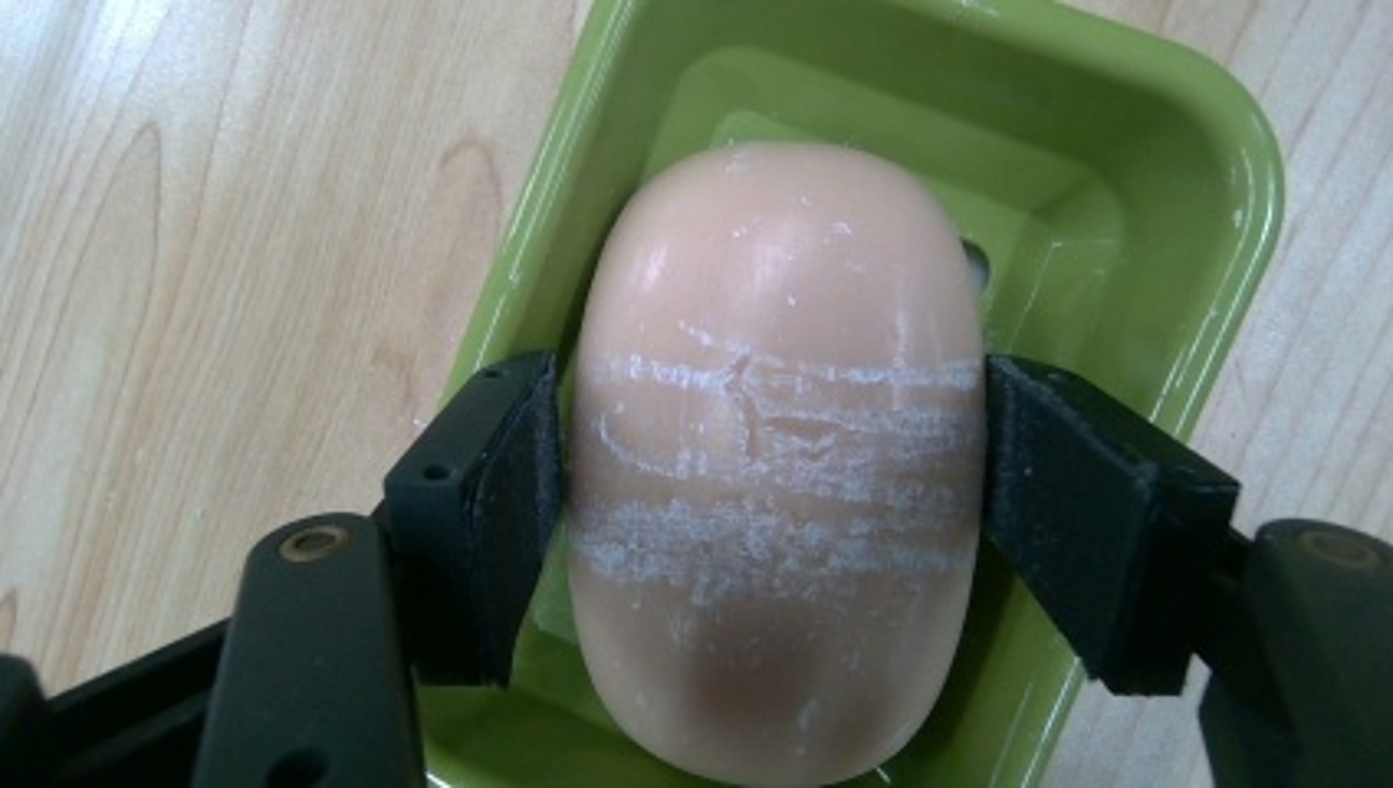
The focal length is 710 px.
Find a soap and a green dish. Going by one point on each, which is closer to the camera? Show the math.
Soap: pixel (780, 428), depth ≈ 7.4 cm
Green dish: pixel (1085, 139), depth ≈ 10.1 cm
Depths: 7.4 < 10.1
Closer: soap
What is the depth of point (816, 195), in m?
0.08
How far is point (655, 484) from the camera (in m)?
0.08
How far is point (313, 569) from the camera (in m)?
0.06
